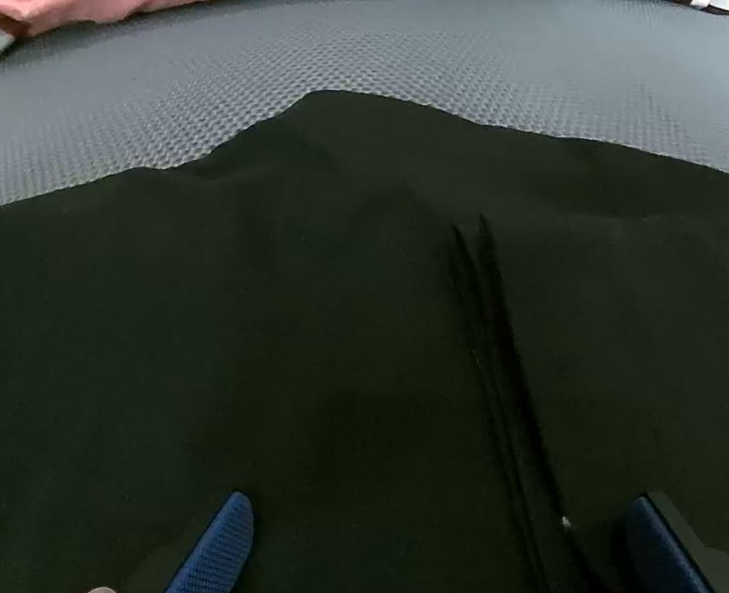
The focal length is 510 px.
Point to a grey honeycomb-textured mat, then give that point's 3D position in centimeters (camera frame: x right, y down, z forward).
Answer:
(120,122), at (-13.1, -9.4, 24.0)

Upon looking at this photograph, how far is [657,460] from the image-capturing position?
0.11 m

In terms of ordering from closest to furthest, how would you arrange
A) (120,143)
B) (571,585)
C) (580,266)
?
(571,585), (580,266), (120,143)

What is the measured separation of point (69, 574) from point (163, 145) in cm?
18.5

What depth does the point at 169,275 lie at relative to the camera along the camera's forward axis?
0.449 ft

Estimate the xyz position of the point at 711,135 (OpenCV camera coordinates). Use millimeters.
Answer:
(194, -100, 237)

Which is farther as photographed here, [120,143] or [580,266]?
[120,143]

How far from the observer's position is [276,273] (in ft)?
0.46

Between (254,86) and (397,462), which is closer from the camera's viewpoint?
(397,462)

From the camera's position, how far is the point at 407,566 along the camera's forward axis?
9.6cm

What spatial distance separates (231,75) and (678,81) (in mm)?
285

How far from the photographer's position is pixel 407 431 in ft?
0.37

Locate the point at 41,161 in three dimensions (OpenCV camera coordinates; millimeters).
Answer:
(-171, -74, 225)

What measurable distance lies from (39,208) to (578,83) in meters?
0.27

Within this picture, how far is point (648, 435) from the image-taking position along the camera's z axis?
111mm

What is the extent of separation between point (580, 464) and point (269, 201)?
115mm

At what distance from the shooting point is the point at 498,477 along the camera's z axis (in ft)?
0.35

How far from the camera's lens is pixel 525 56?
28.0 centimetres
